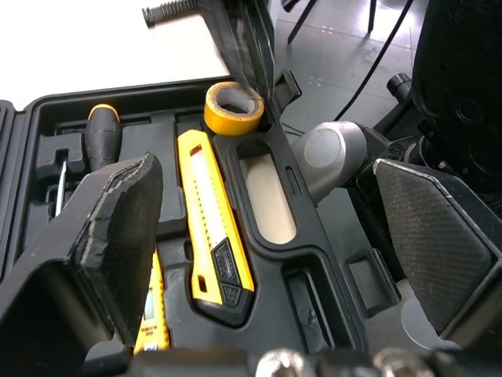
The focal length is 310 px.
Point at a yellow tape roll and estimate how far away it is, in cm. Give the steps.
Location: (223, 96)
Endpoints: (205, 104), (262, 114)
Size in pixels = sqrt((262 - 205)^2 + (114 - 104)^2) = 58 px
Real size ≈ 4.4 cm
Distance = focal length * real size / size in pixels = 310 * 4.4 / 58 = 23.5 cm
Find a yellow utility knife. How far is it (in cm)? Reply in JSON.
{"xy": [222, 280], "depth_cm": 18.6}
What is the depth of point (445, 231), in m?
0.068
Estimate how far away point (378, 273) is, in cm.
18.1
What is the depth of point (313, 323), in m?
0.185
